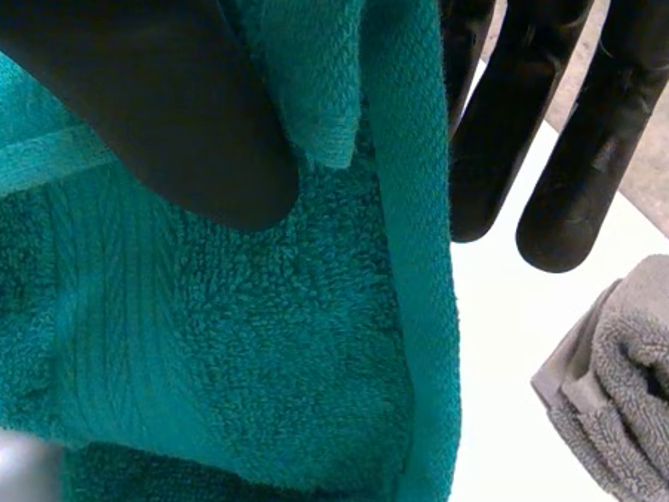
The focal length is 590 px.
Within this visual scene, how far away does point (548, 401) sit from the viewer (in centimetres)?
30.9

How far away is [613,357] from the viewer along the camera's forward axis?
0.933 ft

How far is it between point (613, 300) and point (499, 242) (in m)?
0.099

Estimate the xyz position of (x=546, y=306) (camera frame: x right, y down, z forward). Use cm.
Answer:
(14.1, 3.7, 38.0)

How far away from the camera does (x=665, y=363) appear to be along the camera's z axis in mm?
265

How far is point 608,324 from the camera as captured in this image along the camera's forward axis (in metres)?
0.289

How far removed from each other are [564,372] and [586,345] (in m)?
0.027

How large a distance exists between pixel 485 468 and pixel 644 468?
0.274 ft

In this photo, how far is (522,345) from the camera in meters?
0.337

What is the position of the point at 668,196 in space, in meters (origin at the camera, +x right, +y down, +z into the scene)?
(0.358, -0.058, 0.602)

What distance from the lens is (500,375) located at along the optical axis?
312 millimetres

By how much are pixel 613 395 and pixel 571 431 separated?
31mm

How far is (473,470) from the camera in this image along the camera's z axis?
0.261 m

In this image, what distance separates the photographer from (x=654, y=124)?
58.3cm

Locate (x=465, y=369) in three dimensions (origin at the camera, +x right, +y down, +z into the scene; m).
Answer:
(0.068, 0.062, 0.302)

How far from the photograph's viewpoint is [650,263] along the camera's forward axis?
39.6 cm
